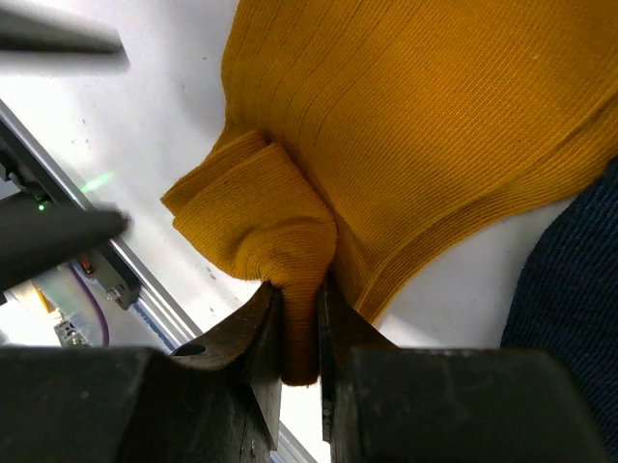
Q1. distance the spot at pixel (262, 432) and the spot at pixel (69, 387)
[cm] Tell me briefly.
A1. Looks like 4.2 cm.

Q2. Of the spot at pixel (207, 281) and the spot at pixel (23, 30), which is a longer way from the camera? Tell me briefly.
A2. The spot at pixel (207, 281), I'd say.

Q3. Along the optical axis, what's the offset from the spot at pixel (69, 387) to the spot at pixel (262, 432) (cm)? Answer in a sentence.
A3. It's 3.4 cm farther away.

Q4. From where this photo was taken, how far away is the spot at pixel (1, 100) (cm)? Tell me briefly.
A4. 29.6 cm.

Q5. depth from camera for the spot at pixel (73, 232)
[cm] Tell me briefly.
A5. 11.5 cm, roughly.

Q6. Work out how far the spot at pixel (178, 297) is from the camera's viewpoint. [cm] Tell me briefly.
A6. Roughly 28.2 cm.

